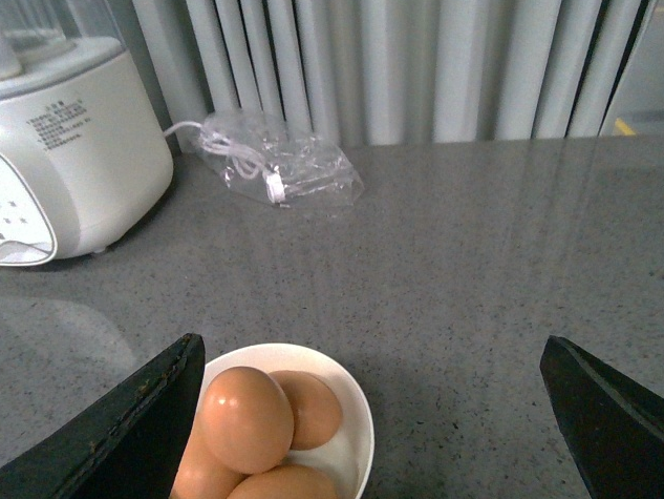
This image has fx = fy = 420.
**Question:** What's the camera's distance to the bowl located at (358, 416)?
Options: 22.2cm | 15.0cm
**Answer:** 22.2cm

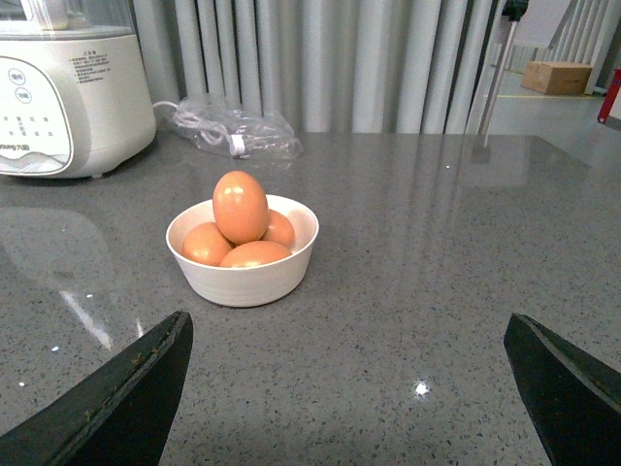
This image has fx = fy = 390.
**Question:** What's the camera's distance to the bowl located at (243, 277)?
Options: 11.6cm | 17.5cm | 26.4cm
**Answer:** 26.4cm

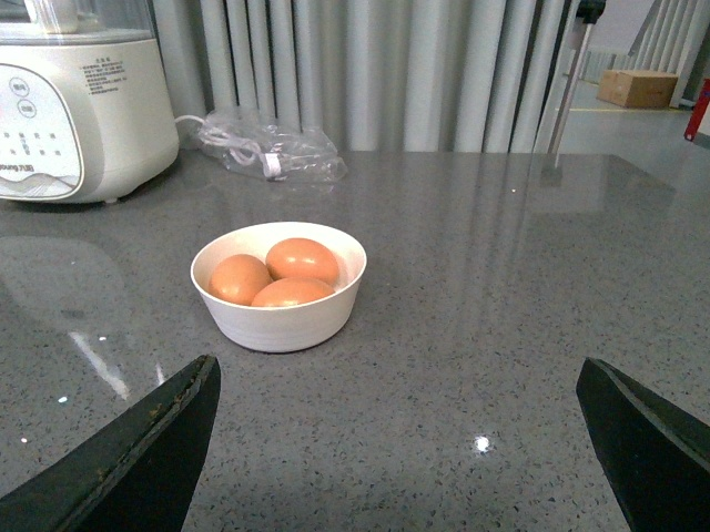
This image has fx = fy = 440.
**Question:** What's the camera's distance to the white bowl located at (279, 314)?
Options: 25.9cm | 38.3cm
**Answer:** 25.9cm

